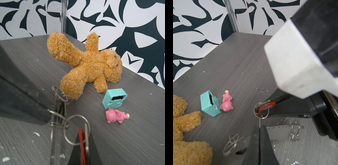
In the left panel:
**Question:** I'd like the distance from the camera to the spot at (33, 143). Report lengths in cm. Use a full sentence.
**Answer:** Seen from the camera, the spot at (33, 143) lies at a depth of 20.5 cm.

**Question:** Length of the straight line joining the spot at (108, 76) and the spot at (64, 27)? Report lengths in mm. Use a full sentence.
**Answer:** The distance from the spot at (108, 76) to the spot at (64, 27) is 641 mm.

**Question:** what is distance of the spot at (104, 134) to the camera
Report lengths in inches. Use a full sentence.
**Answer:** The range from the camera to the spot at (104, 134) is 9.6 in.

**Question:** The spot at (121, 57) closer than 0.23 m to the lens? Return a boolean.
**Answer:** False

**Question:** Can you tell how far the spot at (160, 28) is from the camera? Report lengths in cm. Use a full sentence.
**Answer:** The spot at (160, 28) appears at a camera distance of 42.5 cm.

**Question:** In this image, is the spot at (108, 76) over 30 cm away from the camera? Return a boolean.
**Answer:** True

